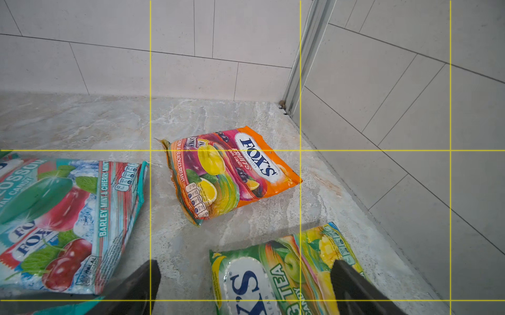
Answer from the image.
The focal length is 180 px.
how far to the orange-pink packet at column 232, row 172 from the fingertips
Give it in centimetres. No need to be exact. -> 13 cm
